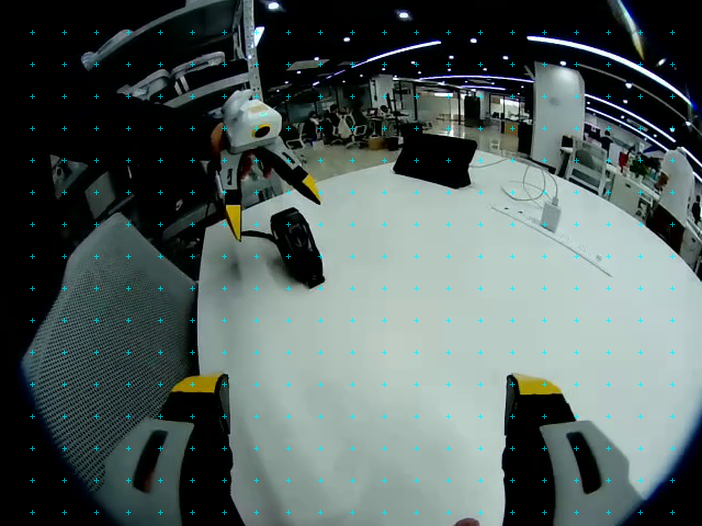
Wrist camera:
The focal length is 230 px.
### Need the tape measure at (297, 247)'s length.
About 11 centimeters.

